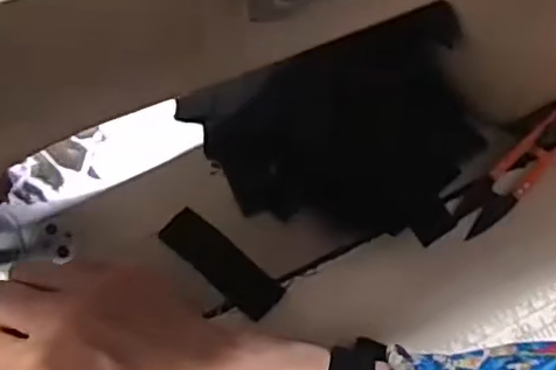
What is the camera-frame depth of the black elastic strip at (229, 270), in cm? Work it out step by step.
Edge pixels: (169, 220), (271, 310)
Actual size across the line of sight ≈ 7.2 cm
Size in the image = √((271 - 169)² + (310 - 220)²) = 136 px
Focal length ≈ 740 px
Depth = focal length · actual size / size in the image = 740 · 7.2 / 136 = 39.2 cm
